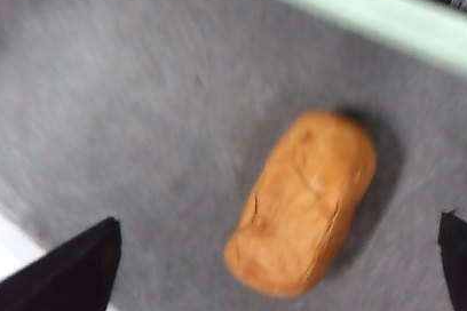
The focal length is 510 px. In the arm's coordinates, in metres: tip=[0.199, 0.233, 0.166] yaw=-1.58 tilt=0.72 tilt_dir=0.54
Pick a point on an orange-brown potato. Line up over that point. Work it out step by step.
Orange-brown potato: at (294, 225)
Spot straight below the gripper: (403, 231)
Error right in the image ~ -0.038 m
Error up in the image ~ 0.002 m
Image right, in the arm's axes = (cos(yaw), sin(yaw)) = (cos(-1.58), sin(-1.58)) = (-0.009, -1.000)
Image up, in the arm's axes = (-sin(yaw), cos(yaw)) = (1.000, -0.009)
Move = error right * image right + error up * image up = -0.038 * (-0.009, -1.000) + 0.002 * (1.000, -0.009) = (0.002, 0.038) m
Target = tip + move = (0.199, 0.233) + (0.002, 0.038) = (0.201, 0.271) m
Distance to move = sqrt(0.002**2 + 0.038**2) = 0.038 m
Lined up to begin with (within 0.02 m)? 0.038 >= 0.02, so no
